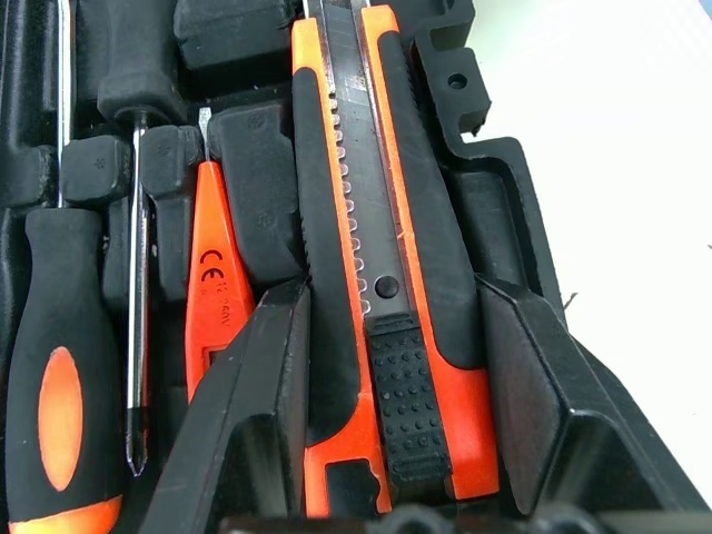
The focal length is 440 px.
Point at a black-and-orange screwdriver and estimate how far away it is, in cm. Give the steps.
Position in the image: (60, 389)
Edges: (13, 352), (117, 352)
Size in the image = 117 - 13 = 104 px
Physical size ≈ 2.4 cm
Depth = focal length * physical size / size in the image = 440 * 2.4 / 104 = 10.2 cm
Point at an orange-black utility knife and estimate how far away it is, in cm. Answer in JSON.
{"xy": [378, 221], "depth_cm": 10.2}
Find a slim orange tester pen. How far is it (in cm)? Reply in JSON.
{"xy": [217, 279], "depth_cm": 10.7}
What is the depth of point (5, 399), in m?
0.106
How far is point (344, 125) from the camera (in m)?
0.110
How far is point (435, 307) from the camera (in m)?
0.100
